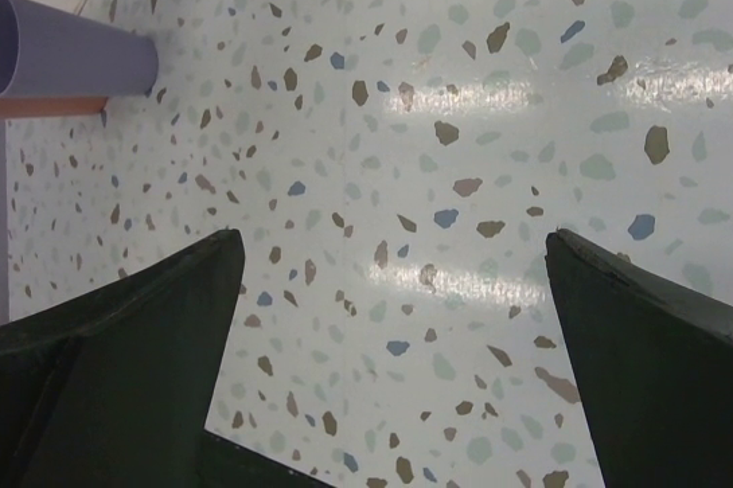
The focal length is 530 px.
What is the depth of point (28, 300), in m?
0.691
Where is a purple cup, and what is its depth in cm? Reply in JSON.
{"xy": [38, 51], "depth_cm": 42.0}
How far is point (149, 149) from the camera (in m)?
0.533
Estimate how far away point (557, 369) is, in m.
0.315
